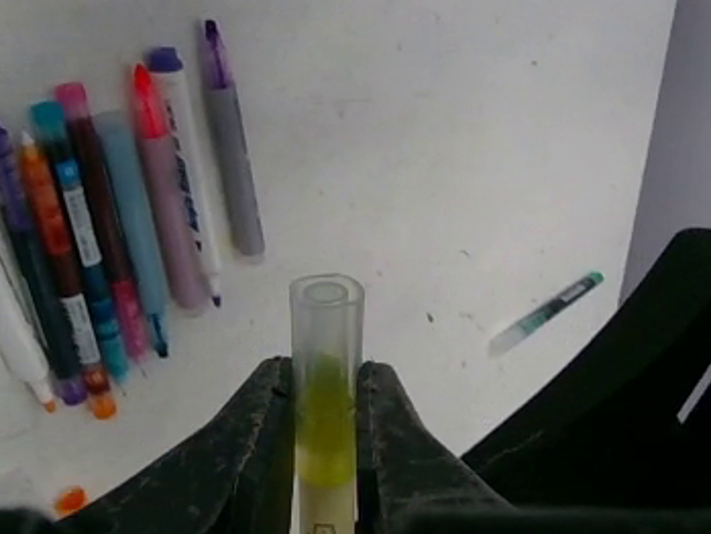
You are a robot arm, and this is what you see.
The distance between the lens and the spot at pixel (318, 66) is 359 millimetres.
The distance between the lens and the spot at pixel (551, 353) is 630 millimetres.
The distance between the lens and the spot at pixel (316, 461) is 145 millimetres.
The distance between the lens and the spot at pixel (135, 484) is 89 millimetres.
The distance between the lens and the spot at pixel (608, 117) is 582 millimetres.
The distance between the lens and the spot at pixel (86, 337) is 301 millimetres.
